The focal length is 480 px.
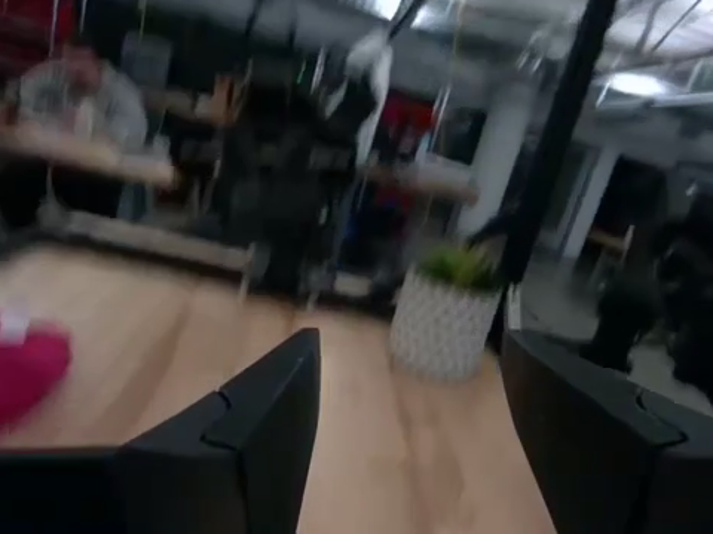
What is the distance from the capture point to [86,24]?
4078 mm

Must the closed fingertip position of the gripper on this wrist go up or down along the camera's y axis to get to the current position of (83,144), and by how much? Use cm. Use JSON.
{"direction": "up", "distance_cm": 58.0}

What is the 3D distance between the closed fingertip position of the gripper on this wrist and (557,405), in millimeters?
36

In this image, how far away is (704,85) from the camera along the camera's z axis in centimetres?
445.8

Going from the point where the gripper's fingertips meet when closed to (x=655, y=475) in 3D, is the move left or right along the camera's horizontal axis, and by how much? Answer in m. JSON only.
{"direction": "right", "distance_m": 0.024}

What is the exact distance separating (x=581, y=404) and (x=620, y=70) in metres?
5.631

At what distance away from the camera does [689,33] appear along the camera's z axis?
3.980 m

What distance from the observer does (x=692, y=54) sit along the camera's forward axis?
4.052m

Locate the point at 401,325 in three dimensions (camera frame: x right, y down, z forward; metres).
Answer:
(0.062, 0.079, 0.650)

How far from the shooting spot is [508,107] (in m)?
4.589

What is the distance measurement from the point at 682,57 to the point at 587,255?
6.579ft

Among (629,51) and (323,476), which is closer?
(323,476)

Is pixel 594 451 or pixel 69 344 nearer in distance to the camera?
pixel 594 451

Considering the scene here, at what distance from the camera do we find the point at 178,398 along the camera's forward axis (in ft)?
1.510

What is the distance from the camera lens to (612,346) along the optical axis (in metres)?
0.815

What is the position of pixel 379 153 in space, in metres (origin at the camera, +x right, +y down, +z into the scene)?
(0.155, -0.749, 3.180)

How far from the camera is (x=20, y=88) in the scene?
2584mm

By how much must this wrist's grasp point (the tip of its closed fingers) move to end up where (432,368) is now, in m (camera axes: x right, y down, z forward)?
(0.089, 0.114, 0.523)

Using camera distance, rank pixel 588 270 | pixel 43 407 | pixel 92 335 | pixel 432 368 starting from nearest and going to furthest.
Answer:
pixel 43 407, pixel 92 335, pixel 432 368, pixel 588 270

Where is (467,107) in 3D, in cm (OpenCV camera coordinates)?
(107.9, -155.1, 465.3)

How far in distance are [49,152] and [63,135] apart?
353mm

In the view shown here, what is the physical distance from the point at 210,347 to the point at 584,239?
17.139ft

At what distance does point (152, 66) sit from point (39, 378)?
15.116 feet

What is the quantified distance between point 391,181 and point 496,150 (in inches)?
90.74

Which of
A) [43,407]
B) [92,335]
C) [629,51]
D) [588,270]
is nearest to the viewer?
[43,407]

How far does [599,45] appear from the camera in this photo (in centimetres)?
69.9
